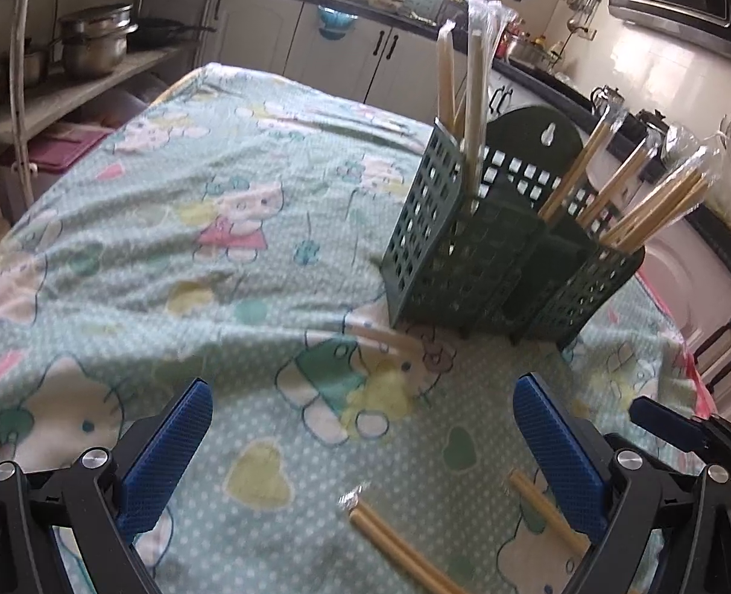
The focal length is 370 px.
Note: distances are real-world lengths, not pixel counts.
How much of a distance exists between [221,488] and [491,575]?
0.467 ft

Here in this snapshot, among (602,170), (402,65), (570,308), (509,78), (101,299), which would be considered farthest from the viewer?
(402,65)

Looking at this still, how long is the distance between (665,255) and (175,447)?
0.779 metres

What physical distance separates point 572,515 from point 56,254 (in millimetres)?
287

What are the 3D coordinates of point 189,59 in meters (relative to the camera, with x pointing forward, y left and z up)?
(1.294, 0.793, 1.068)

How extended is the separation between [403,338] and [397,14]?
1.891 metres

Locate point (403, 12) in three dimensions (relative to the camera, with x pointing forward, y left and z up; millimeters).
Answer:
(1583, -220, 1539)

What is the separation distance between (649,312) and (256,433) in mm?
535

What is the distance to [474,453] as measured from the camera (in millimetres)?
196

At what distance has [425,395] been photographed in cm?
21.6

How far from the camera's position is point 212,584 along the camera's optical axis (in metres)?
0.107

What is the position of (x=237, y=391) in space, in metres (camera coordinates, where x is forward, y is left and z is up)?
(0.177, 0.065, -0.048)

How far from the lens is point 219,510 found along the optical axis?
0.434 ft

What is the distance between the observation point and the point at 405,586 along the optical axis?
13.2 centimetres

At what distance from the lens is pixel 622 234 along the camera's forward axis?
0.763 feet

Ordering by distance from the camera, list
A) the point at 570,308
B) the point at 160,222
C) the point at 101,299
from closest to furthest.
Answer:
the point at 101,299, the point at 160,222, the point at 570,308

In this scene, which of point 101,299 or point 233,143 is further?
point 233,143

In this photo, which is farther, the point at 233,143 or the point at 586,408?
the point at 233,143

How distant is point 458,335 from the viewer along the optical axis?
0.263 m

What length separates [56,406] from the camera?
124 millimetres

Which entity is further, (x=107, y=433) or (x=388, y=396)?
(x=388, y=396)

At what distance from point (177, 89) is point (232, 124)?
0.415 ft

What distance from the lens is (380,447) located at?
18.4 cm
